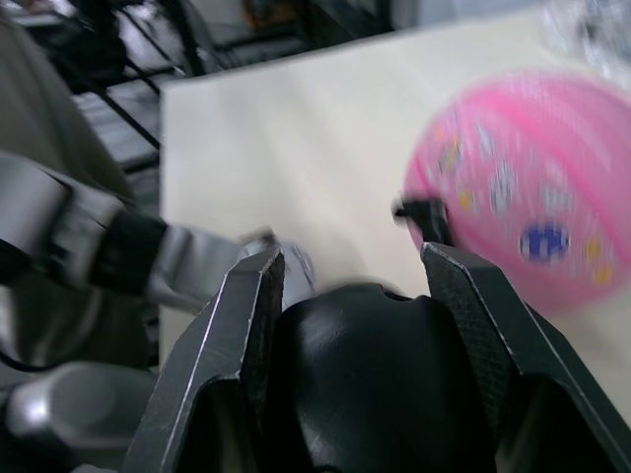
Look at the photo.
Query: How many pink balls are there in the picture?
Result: There is one pink ball.
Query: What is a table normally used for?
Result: Holding things on its top
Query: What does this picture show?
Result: A black gripper reaches over a pale tabletop with a patterned pink ball on it, while part of a silver and black robot arm is blurred at the left.
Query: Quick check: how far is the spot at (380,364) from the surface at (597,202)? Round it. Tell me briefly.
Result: 21 centimetres
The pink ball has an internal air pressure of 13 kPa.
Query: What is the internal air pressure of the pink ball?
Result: The pink ball's internal air pressure is 13 kPa.
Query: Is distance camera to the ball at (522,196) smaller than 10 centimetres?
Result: Nope.
